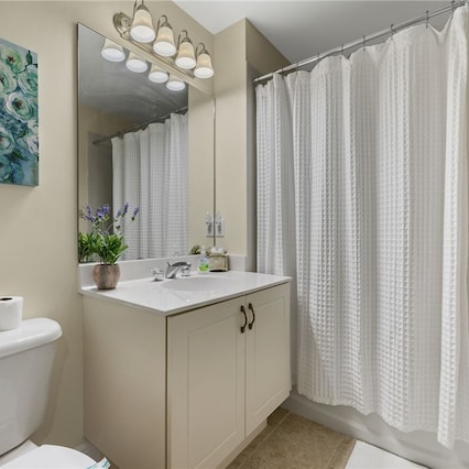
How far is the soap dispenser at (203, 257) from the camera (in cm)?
192.5
